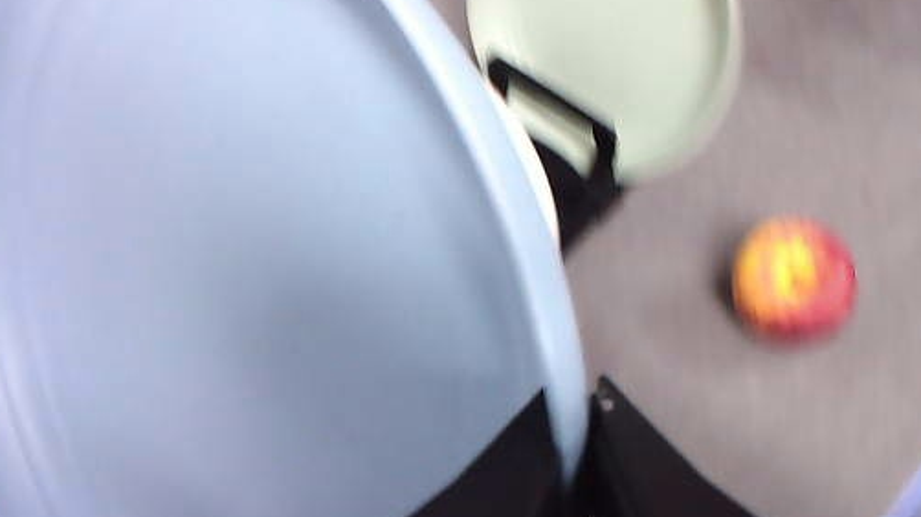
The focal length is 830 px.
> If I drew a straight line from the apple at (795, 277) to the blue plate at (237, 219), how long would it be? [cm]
36.6 cm
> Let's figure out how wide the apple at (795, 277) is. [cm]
7.1 cm
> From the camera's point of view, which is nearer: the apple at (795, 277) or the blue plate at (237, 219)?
The blue plate
